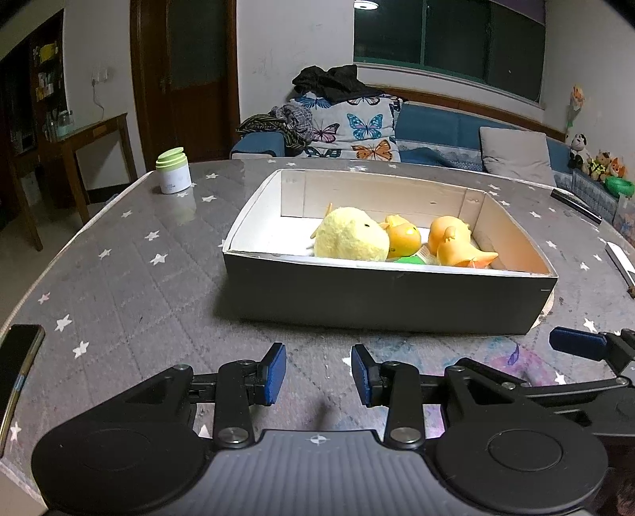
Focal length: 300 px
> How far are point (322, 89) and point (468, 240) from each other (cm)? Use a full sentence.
The straight-line distance between point (322, 89) and point (468, 240) is 161.6 centimetres.
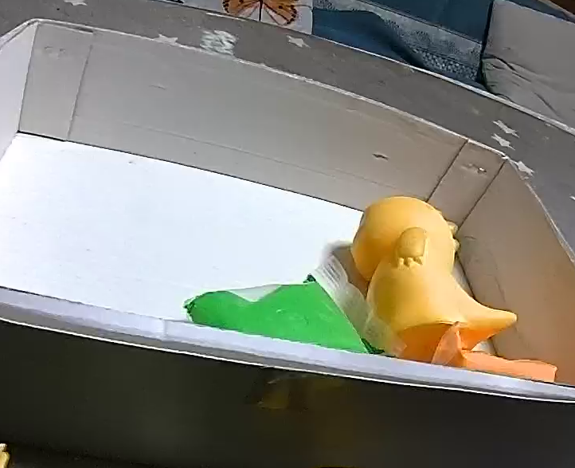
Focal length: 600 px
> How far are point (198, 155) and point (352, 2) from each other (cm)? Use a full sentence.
The straight-line distance between point (198, 155) and point (352, 2) is 169.5 centimetres.
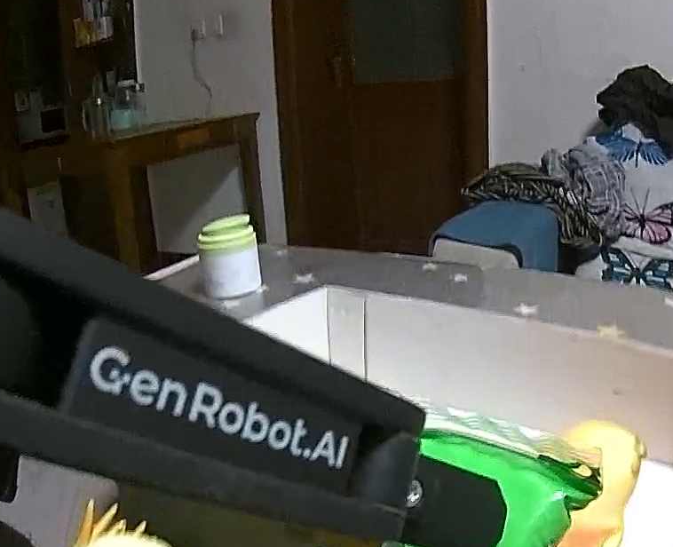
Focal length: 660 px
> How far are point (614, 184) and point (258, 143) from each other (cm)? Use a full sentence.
The straight-line distance between point (614, 184) and point (258, 143) is 154.4 centimetres.
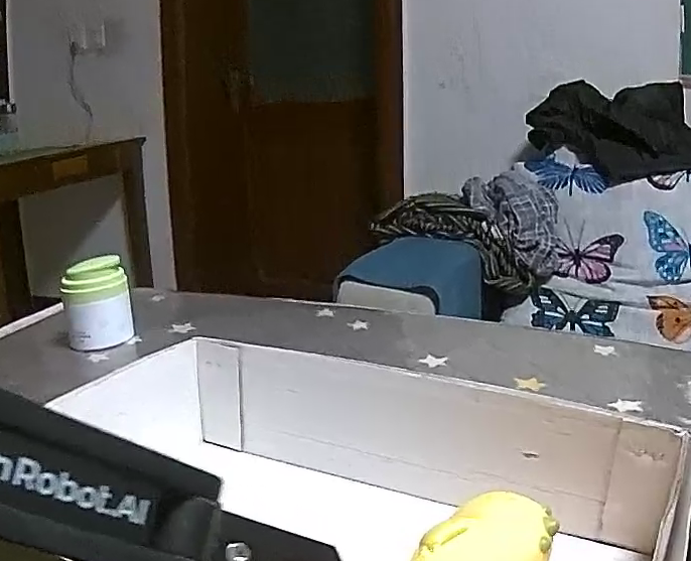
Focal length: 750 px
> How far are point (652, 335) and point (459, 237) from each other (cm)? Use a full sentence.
The straight-line distance between point (652, 335) and point (459, 237) is 46.9 centimetres.
